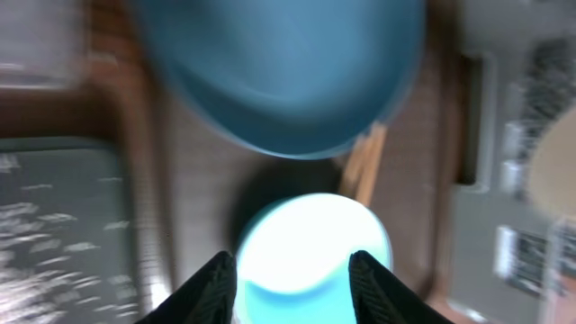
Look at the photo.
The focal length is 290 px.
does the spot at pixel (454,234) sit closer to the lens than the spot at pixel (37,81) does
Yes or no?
No
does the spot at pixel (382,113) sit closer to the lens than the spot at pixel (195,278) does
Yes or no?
No
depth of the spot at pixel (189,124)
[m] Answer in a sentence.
It's roughly 0.205 m from the lens.
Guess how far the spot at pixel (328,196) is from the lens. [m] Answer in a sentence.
It's 0.208 m away.
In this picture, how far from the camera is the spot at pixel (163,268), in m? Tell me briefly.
0.209 m from the camera.
